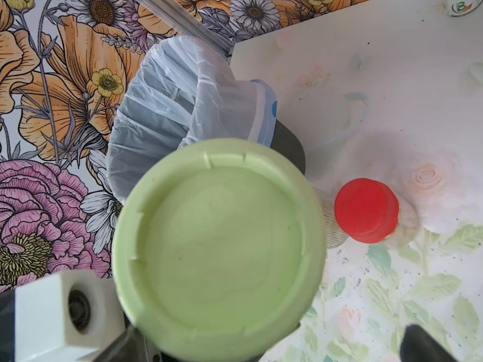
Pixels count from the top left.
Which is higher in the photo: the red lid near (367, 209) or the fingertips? the red lid near (367, 209)
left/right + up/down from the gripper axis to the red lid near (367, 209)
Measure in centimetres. 10.7 to the right, 9.4 down
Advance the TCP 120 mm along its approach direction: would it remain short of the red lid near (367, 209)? yes
